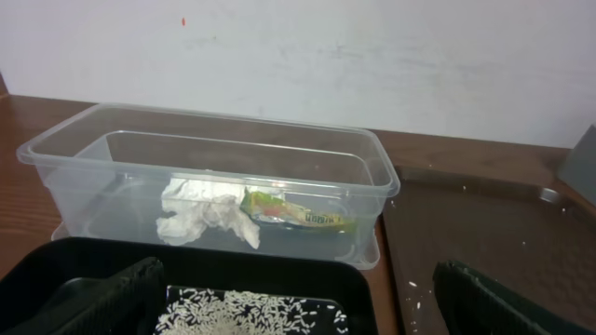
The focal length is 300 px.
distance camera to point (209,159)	38.4 cm
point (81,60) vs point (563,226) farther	Point (81,60)
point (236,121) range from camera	35.8 cm
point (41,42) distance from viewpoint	53.7 cm
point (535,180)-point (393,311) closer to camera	Point (393,311)
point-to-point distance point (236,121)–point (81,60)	40.8 cm
